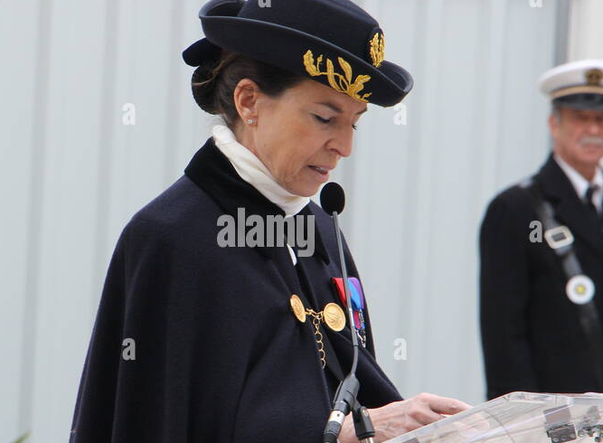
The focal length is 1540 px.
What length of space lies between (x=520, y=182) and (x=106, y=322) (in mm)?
3375

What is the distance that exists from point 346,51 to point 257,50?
159 mm

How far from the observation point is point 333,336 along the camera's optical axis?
2.87 m

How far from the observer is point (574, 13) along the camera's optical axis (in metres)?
6.65

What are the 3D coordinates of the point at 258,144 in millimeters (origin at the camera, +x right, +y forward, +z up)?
(-79, 2808, 141)

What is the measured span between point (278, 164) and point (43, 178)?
3.39 meters

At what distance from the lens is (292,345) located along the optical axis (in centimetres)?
276

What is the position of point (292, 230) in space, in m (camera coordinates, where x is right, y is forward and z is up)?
(-0.02, 2.93, -0.02)

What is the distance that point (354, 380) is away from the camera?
257 cm

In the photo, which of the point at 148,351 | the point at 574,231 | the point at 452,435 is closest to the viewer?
the point at 452,435

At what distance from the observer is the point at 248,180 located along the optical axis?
2.81 metres

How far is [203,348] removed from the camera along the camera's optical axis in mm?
2698

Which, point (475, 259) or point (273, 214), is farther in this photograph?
point (475, 259)

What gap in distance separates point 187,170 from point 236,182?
0.48 ft

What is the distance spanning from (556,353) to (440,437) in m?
3.54

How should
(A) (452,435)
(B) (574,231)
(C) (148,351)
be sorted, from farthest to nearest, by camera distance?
(B) (574,231) > (C) (148,351) > (A) (452,435)

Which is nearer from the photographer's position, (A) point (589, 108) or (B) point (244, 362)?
(B) point (244, 362)

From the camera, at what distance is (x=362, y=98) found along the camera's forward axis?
9.09ft

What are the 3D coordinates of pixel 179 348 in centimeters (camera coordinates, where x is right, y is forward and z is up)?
(-21, 268, -22)

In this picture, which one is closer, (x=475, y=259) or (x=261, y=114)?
(x=261, y=114)

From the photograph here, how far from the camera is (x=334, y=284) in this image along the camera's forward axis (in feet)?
9.80

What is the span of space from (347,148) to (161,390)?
55cm

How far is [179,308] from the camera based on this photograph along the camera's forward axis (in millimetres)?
2703
